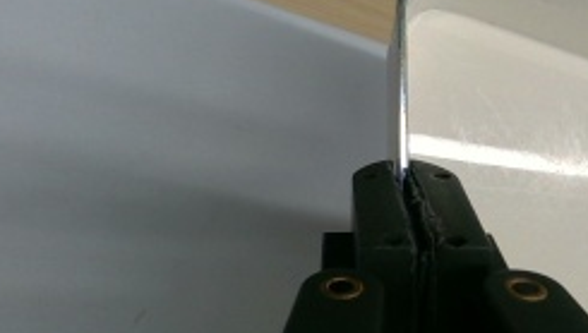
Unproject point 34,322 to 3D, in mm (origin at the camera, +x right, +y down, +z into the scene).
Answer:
(-69, 42, 149)

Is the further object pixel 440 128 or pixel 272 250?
pixel 272 250

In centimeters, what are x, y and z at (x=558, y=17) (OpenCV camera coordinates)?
(8.3, -4.7, 15.5)

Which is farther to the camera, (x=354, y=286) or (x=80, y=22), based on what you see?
(x=80, y=22)

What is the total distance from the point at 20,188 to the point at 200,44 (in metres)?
0.088

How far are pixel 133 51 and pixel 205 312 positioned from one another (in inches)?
3.90

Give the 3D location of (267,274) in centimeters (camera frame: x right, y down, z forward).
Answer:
(-0.9, 3.8, 18.5)

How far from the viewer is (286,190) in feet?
0.670

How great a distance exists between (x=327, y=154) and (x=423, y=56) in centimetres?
8.5

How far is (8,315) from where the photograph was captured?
0.482 feet

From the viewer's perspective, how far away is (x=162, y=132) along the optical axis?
0.191 m

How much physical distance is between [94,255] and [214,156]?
5.4 centimetres

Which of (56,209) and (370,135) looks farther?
(370,135)

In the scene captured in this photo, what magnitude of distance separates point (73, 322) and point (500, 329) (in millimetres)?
128

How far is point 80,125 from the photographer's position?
17.9 cm

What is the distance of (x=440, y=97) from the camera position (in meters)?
0.140

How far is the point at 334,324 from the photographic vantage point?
0.062 metres

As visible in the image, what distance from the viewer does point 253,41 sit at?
0.754 feet

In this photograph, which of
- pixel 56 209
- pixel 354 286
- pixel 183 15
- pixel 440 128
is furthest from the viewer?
pixel 183 15

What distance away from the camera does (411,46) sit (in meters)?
0.143

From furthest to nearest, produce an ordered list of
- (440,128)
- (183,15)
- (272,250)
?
(183,15) → (272,250) → (440,128)

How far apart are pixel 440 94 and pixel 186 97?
4.00 inches

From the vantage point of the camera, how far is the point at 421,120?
13.3 centimetres
